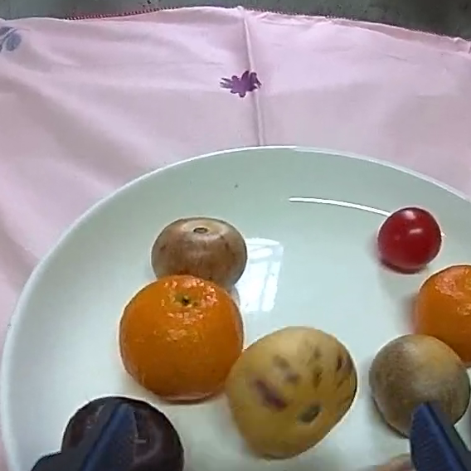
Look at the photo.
[request] Of two statements, 'the cherry tomato at pixel (x=408, y=239) is left of the centre' and 'the cherry tomato at pixel (x=408, y=239) is right of the centre', which is false, the first or the second?
[reply] The first
[request] If a hook dragged the cherry tomato at pixel (x=408, y=239) horizontally until it lined up with the picture's centre, would it move left or right?
[reply] Left
